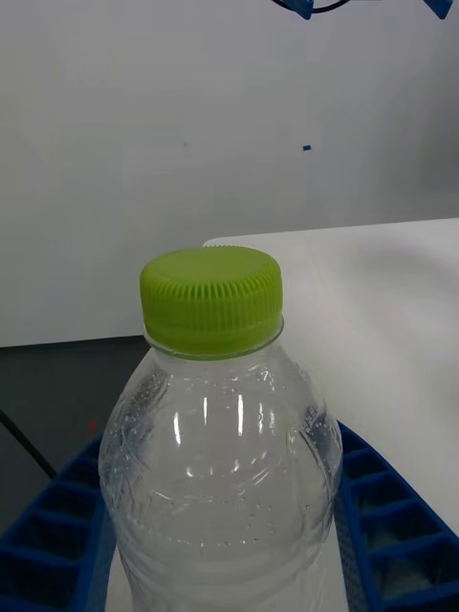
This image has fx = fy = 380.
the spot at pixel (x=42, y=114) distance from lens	142 centimeters
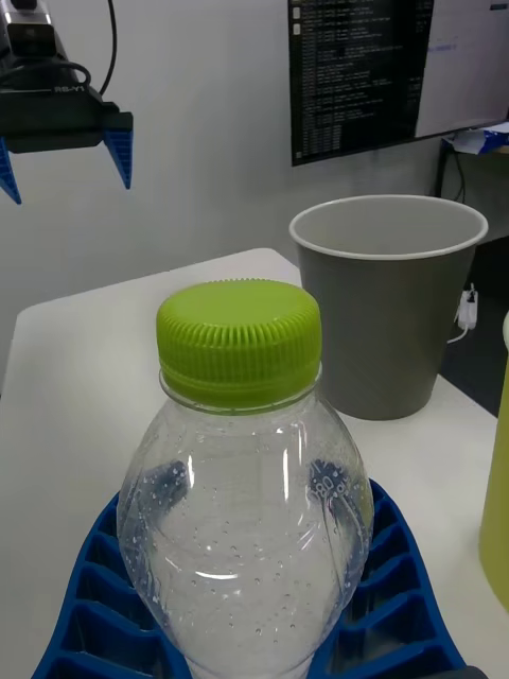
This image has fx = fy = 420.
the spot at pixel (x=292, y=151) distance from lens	149 centimeters
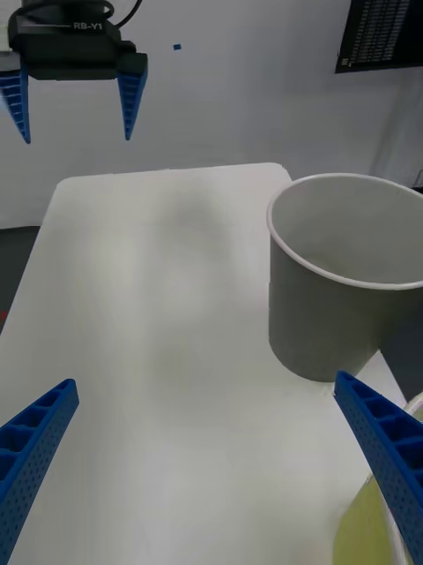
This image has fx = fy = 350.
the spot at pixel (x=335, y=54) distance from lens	153 centimeters
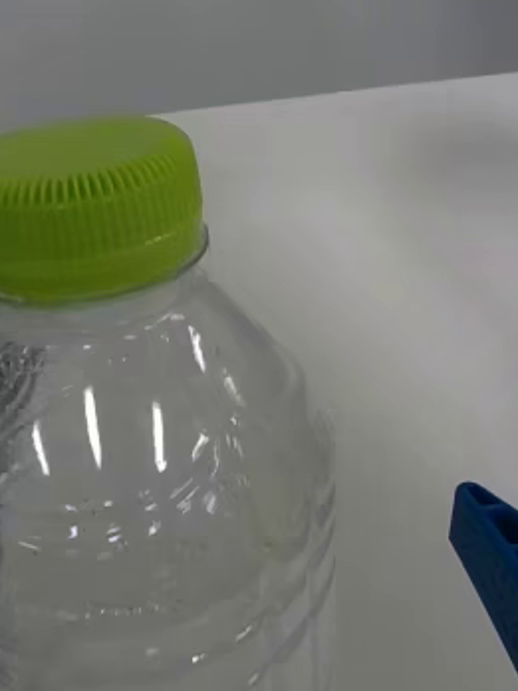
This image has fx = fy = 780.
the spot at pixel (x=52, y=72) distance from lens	154 centimeters
